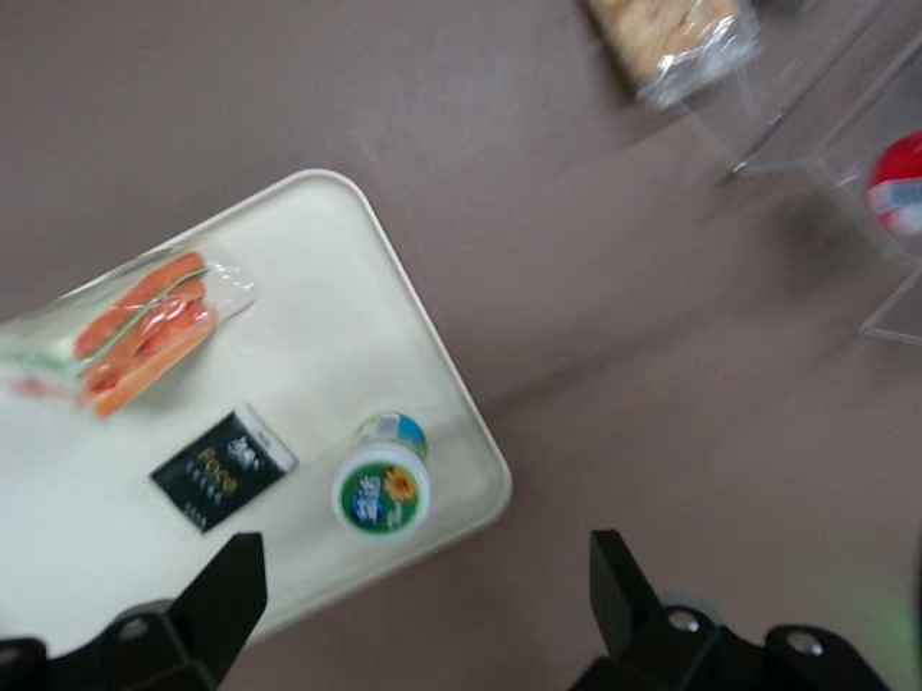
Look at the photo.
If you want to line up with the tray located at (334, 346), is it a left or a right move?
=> Left
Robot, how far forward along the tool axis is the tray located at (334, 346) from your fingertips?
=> ~22.4 centimeters
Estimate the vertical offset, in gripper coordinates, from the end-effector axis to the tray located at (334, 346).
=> Up 2.5 centimeters
